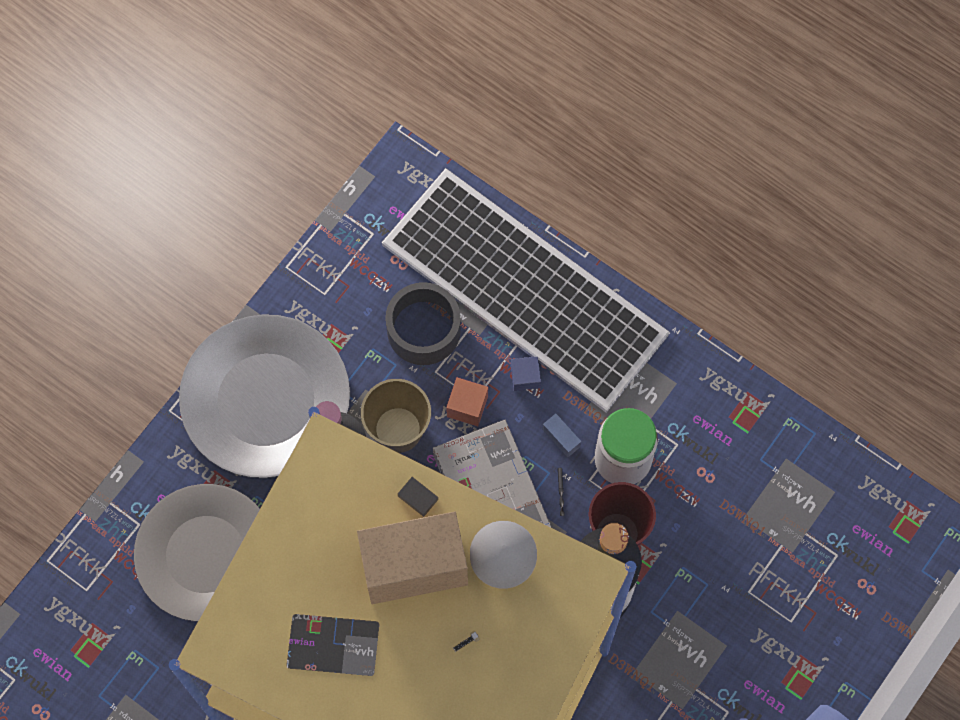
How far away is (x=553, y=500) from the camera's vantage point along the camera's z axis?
2.611m

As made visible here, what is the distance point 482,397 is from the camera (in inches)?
102.71

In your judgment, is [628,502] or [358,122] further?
[358,122]

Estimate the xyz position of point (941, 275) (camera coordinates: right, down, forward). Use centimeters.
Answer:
(75.2, -13.8, 347.2)

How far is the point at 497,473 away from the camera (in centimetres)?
258.0

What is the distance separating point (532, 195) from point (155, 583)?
3.912 ft

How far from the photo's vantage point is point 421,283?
264.7 centimetres

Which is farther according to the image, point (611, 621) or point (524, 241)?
point (524, 241)

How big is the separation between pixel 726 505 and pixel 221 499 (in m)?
0.617

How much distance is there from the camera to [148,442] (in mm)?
2633

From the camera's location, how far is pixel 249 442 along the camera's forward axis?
2629 mm

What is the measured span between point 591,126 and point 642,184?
0.133 m

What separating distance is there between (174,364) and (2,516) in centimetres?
36.0

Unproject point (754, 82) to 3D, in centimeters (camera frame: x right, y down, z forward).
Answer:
(46.1, -46.6, 357.9)

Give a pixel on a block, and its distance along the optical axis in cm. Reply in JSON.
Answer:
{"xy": [417, 496], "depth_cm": 211.8}

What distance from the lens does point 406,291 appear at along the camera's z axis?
2.644 meters

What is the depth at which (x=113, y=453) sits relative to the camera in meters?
3.377

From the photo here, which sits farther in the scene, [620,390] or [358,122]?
[358,122]
